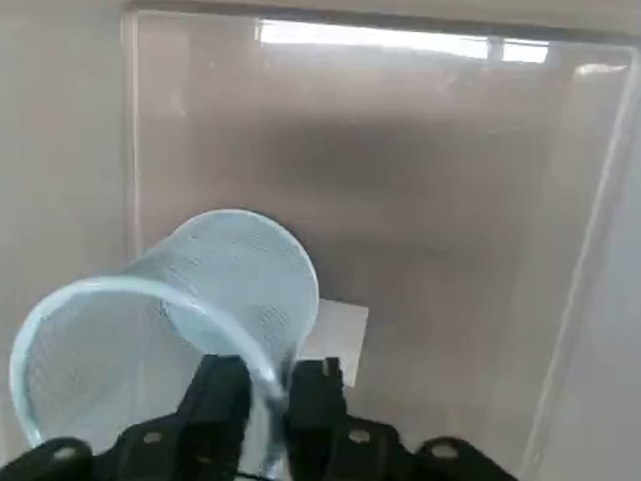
How far does the small white label located at (336,330) lie from the point of view of this shot? In metres, please. Format: JSON
Answer:
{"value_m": 0.237}
How far from the small white label located at (336,330) is point (538,480)? In metres, please. Format: JSON
Answer:
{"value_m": 0.132}
Estimate depth: point (335,102). In metres, please. Format: JSON
Answer:
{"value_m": 0.205}
Tell me how far into the scene point (503,424) sits, measured from the camera. In metres, please. Format: JSON
Answer:
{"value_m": 0.244}
Which of these is closer to the viewer: point (538,24) or point (165,176)? Format: JSON
Answer:
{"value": "point (538,24)"}
